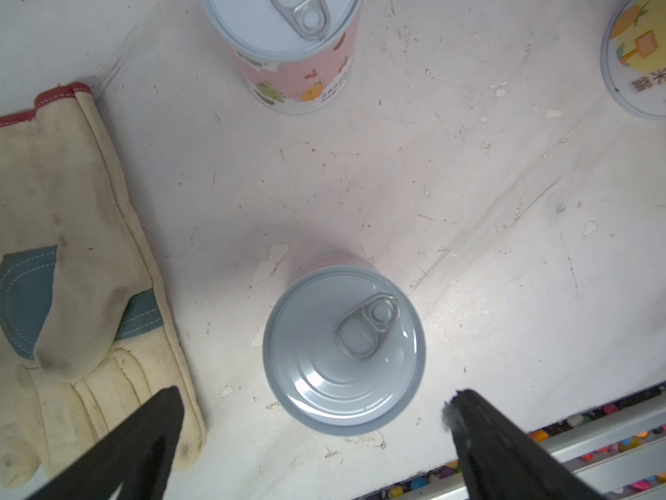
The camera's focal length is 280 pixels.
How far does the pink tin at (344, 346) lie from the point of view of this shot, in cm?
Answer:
13.1 cm
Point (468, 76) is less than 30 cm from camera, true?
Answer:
yes
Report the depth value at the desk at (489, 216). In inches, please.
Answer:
7.4 in
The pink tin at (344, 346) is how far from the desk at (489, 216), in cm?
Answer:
13.0 cm
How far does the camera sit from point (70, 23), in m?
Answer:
0.174 m
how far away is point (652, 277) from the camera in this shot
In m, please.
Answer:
0.194 m
